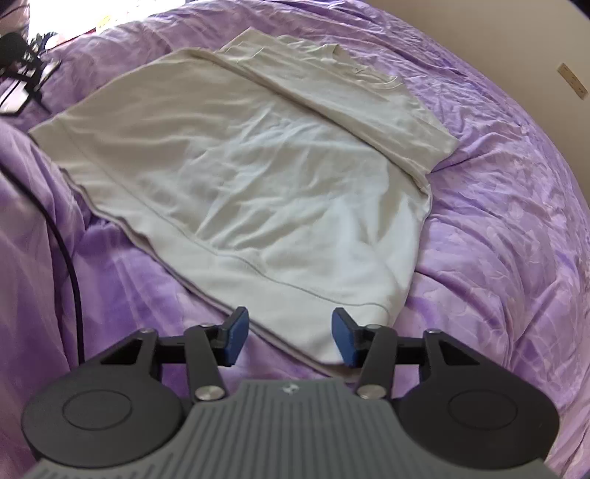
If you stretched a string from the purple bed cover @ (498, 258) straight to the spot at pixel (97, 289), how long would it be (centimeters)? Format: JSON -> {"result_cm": 44.9}
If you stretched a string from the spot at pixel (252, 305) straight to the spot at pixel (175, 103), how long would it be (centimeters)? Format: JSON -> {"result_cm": 31.8}
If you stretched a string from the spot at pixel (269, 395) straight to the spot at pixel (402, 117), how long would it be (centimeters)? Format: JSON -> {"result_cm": 53.1}
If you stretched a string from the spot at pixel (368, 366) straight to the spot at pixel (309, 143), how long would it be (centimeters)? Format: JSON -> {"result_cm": 33.5}
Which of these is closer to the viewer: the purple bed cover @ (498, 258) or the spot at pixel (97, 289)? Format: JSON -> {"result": "spot at pixel (97, 289)"}
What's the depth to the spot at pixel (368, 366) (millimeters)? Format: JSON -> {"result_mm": 69}
